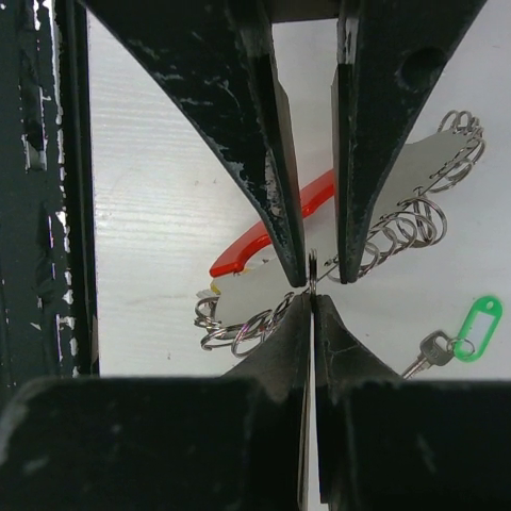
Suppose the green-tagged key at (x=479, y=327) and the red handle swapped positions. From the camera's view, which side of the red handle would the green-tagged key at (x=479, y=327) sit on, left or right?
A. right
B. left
B
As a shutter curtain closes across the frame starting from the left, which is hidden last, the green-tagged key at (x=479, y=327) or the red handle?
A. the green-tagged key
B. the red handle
A
